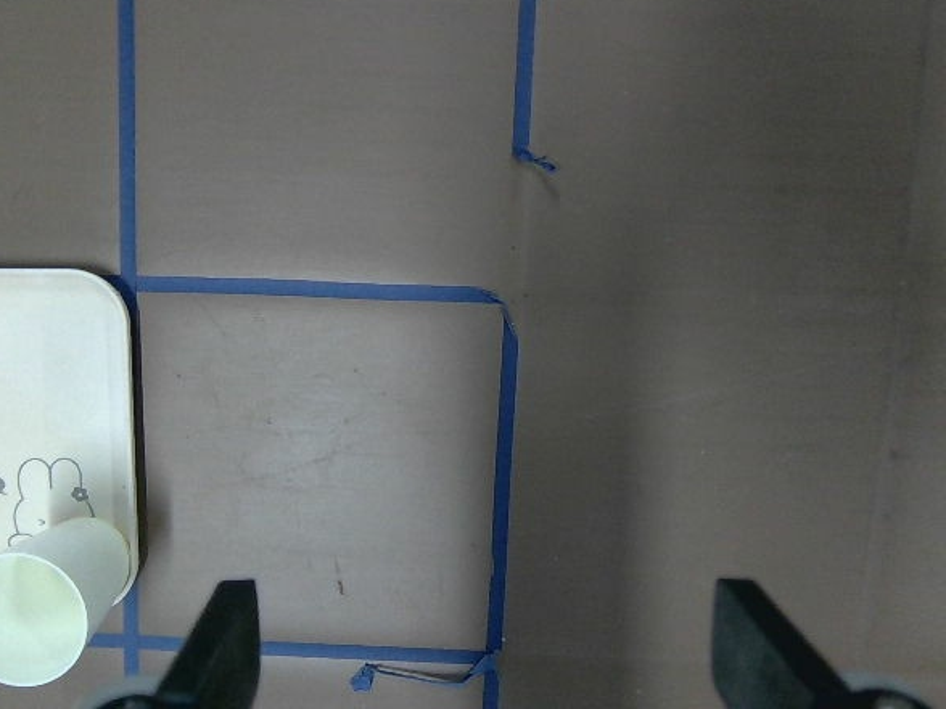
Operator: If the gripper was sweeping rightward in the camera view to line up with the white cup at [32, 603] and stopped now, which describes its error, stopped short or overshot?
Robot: overshot
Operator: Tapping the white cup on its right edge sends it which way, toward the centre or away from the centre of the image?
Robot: away from the centre
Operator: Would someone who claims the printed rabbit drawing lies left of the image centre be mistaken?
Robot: no
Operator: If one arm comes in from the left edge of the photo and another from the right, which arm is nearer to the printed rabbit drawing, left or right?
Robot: left
